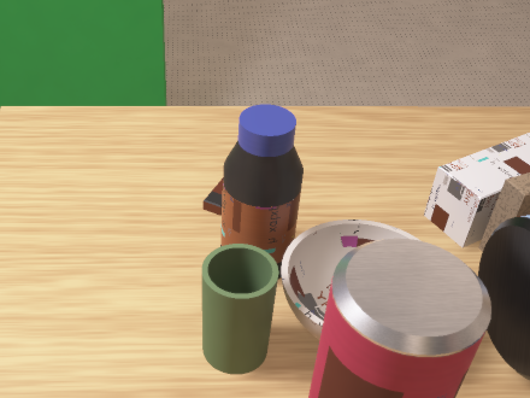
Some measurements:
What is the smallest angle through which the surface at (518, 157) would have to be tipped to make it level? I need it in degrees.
0
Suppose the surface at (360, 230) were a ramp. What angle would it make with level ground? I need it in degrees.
79
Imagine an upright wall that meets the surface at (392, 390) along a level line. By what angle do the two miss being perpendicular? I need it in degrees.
90
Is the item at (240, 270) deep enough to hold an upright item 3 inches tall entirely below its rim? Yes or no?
No
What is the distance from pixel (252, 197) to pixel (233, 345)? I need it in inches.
3
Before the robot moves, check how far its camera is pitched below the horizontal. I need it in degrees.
39
